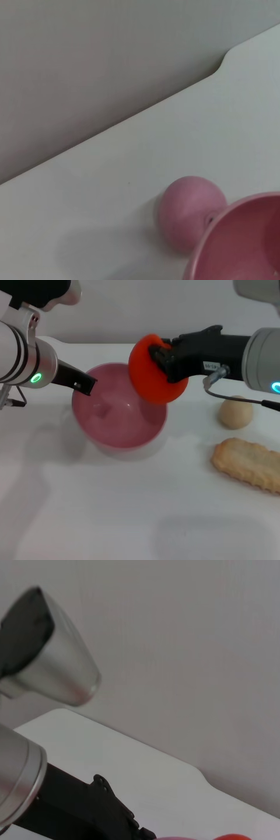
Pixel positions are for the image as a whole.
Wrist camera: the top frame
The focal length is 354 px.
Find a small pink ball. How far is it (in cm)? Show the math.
Pixel: (188, 213)
Endpoints: (164, 238), (209, 181)
Size in the image = sqrt((209 - 164)^2 + (238 - 181)^2) = 73 px
Real size: about 6.5 cm
Distance from the camera = focal length * real size / size in the image = 354 * 6.5 / 73 = 31.5 cm
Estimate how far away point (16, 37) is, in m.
0.298
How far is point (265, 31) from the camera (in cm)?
50.7
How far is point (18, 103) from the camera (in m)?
0.352
